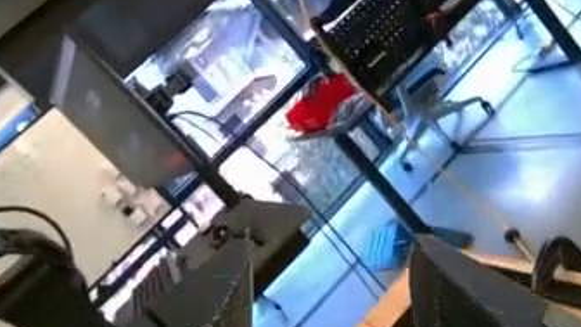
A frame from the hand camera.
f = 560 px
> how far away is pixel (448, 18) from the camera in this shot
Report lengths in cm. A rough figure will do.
257 cm.
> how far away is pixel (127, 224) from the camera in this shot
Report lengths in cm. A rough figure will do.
327 cm.
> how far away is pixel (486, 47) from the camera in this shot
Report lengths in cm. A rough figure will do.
413 cm.
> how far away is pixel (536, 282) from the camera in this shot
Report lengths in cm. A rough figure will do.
63 cm.
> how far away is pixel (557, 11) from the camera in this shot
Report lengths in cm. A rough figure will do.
398 cm.
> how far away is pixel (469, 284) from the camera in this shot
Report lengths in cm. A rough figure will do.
8 cm.
